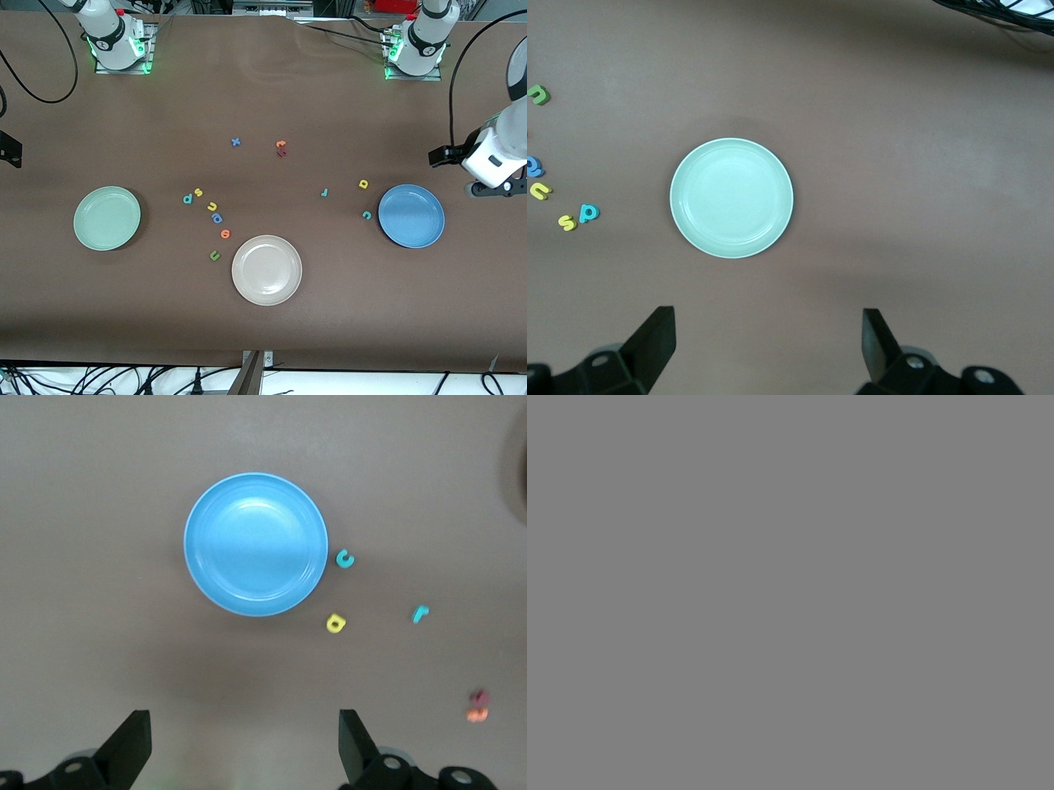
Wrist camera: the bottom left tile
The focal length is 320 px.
Estimate the straight-line distance from the gripper tips to the blue plate @ [254, 542]. Answer: 32.3 centimeters
